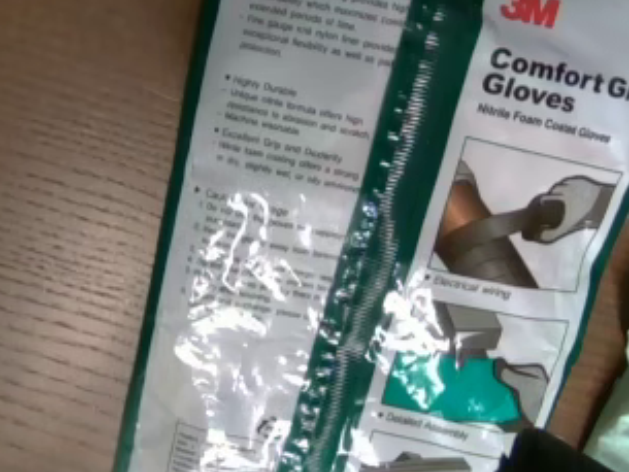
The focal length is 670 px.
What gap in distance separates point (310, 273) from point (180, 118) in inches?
2.33

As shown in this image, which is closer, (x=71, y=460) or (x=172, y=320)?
(x=172, y=320)

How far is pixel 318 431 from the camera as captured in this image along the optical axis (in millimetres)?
214

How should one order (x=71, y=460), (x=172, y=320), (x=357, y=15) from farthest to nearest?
(x=71, y=460), (x=172, y=320), (x=357, y=15)

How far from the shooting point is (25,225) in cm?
20.3

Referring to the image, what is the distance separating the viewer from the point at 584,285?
213 millimetres

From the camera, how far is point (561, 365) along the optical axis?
0.717 feet

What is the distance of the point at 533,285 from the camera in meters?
0.208

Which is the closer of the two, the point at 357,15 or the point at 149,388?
the point at 357,15

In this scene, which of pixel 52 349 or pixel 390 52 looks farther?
pixel 52 349

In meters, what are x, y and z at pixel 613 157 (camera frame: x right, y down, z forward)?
(0.083, -0.022, 0.202)

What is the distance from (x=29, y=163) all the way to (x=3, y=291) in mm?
45

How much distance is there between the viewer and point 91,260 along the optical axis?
208mm

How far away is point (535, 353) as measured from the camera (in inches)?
8.45

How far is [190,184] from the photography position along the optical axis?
0.193 m

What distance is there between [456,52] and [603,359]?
0.118 metres

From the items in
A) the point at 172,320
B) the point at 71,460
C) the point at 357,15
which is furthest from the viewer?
the point at 71,460

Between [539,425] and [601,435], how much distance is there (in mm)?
22

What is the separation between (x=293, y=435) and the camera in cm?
21.4

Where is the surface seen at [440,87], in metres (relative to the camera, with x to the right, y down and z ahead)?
(0.033, -0.040, 0.188)

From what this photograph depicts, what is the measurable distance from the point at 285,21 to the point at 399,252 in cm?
7.3

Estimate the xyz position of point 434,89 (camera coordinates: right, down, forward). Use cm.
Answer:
(3.1, -4.0, 18.8)

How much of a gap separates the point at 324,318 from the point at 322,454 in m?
0.046
